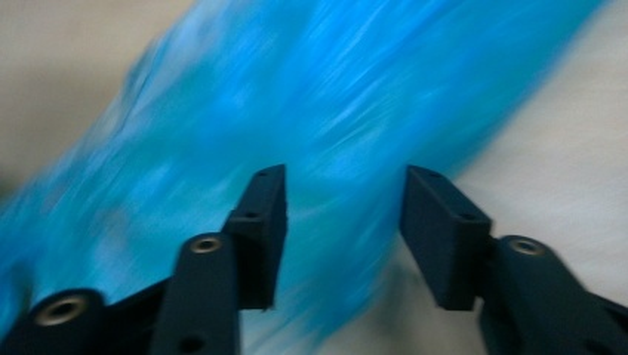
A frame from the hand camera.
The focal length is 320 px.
the blurred bag at x=348, y=95 or the spot at pixel x=249, y=320 nearer to camera spot at pixel x=249, y=320
Distance of the spot at pixel x=144, y=178 relative to the blurred bag at x=348, y=95 in centimeters? 12.0
How far away from the viewer does the spot at pixel x=224, y=268 sit in centimeters? 6.4
Depth reading at the spot at pixel x=413, y=161 in centimeters? 12.3
What distance separates the spot at pixel x=224, y=268 from the spot at pixel x=64, y=22 in centimeters? 35.8
